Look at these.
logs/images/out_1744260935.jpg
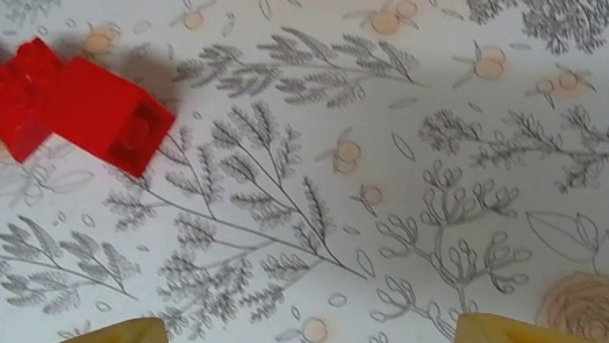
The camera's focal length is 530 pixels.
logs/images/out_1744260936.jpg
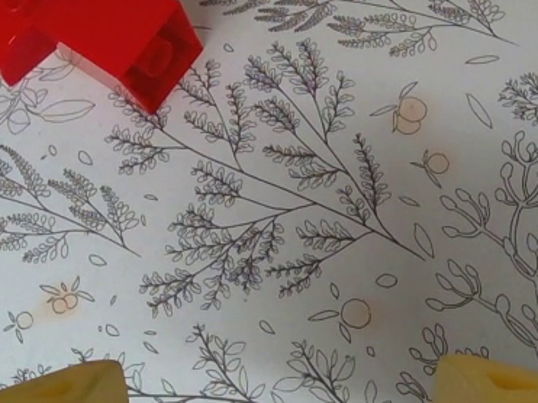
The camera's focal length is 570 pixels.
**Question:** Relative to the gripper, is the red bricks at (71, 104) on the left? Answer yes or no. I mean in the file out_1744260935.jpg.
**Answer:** yes

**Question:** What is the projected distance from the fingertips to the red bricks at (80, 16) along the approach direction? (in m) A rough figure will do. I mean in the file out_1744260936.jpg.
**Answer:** approximately 0.11 meters

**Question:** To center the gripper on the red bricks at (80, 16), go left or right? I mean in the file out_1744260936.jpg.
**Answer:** left

